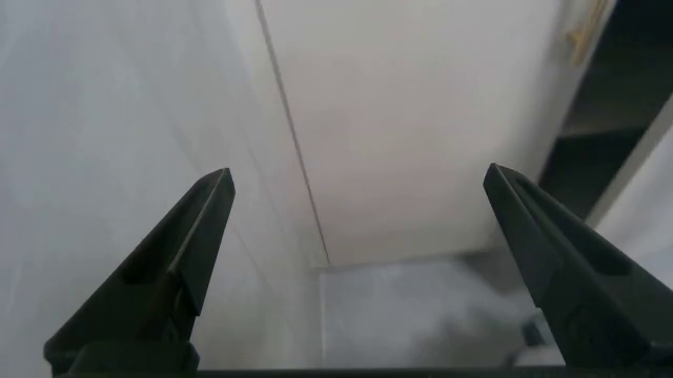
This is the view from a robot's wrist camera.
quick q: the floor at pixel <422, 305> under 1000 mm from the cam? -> Yes.
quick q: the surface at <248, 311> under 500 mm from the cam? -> Yes.
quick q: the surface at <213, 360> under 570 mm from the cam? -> Yes.
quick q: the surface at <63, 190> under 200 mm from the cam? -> Yes.
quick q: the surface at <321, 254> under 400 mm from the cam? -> No.
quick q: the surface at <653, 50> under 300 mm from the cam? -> No.
